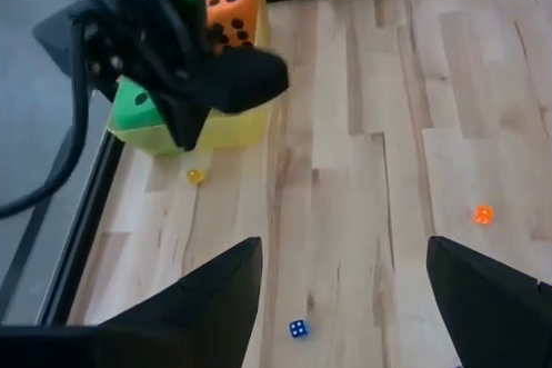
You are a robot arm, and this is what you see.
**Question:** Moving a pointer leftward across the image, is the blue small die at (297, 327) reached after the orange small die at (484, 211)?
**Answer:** yes

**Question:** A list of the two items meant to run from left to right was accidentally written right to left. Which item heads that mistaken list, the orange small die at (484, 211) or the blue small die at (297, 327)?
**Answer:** the orange small die

